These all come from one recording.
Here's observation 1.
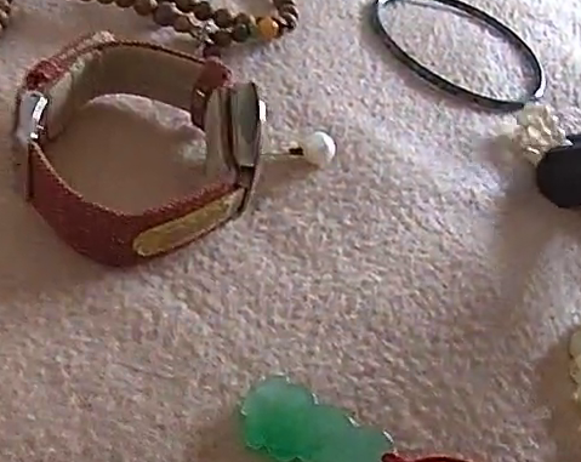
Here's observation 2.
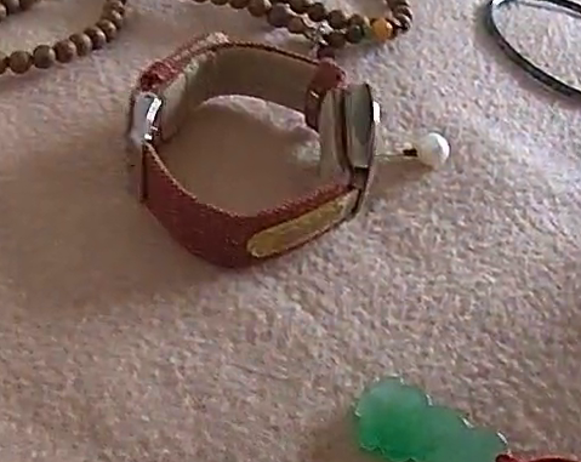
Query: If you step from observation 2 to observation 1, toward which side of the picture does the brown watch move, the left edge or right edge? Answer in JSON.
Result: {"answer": "left edge"}
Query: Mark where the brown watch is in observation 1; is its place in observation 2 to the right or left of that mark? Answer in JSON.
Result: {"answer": "right"}
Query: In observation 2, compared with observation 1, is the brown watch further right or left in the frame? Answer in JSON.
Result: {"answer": "right"}
